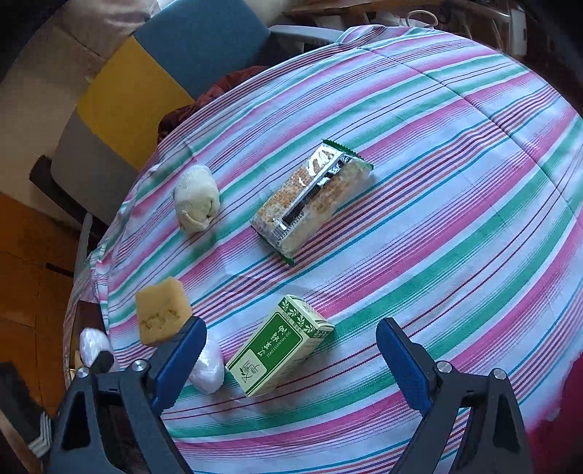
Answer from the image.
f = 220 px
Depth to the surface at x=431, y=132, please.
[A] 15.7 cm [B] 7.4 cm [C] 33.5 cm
A

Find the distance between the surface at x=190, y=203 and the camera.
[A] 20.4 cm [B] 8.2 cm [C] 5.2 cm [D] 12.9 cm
A

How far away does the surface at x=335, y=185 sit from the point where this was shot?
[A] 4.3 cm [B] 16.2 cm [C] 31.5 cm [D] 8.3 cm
B

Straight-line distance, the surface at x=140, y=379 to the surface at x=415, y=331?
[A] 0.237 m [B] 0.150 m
B

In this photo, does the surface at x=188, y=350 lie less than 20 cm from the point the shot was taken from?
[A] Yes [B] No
A

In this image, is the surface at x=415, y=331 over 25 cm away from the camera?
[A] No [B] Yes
A

